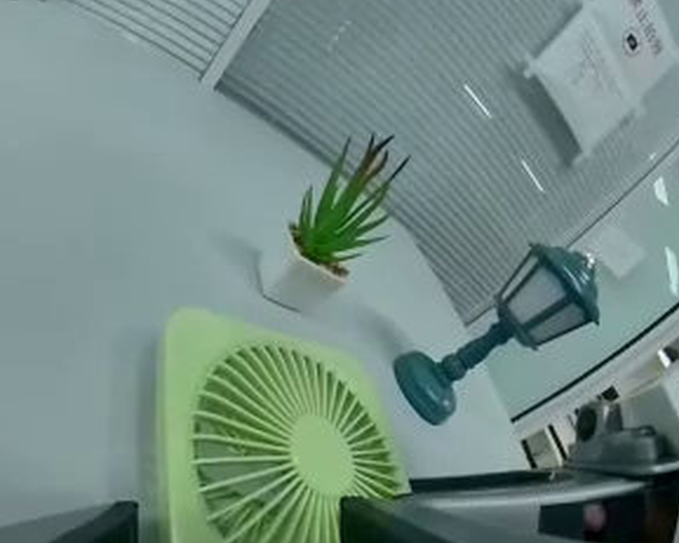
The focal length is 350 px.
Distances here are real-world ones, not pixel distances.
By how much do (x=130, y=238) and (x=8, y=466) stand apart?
15.0 cm

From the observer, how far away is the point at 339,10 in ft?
2.220

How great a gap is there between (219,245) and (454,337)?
1.414ft

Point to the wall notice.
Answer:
(614,43)

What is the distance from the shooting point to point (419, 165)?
0.906m

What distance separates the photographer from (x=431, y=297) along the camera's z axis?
0.627m

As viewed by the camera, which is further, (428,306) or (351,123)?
(351,123)

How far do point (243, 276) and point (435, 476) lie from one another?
215mm

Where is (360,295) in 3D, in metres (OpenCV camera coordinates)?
(0.023, 0.025, 0.393)

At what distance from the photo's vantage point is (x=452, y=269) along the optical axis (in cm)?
111.6

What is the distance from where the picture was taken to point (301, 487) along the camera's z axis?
0.389 feet

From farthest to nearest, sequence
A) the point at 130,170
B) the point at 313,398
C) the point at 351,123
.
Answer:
the point at 351,123
the point at 130,170
the point at 313,398

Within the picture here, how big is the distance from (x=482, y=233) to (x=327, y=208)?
3.067 feet

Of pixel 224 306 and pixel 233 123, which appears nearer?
pixel 224 306

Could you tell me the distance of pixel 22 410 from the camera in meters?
0.084

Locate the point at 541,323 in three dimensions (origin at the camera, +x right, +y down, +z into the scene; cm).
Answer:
(15.7, 3.5, 27.0)

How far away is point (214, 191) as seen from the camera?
1.052 feet

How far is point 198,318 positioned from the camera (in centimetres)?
13.9
